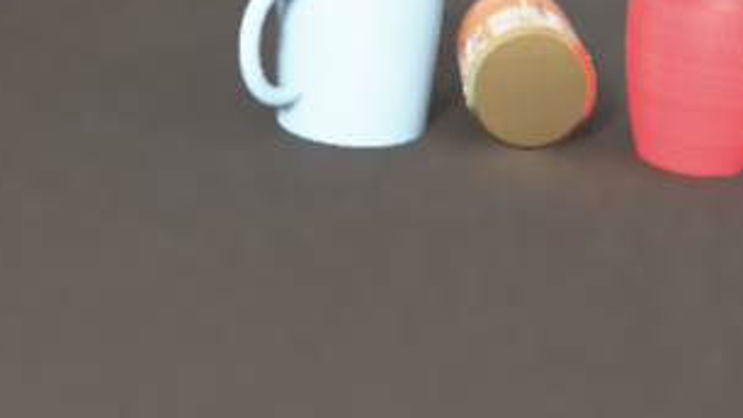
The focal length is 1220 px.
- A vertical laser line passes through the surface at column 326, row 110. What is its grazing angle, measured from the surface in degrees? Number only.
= 4
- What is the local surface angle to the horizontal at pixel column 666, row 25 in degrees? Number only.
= 87
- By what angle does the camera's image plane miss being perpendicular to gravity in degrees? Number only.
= 68
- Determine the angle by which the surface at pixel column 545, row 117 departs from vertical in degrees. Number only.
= 0
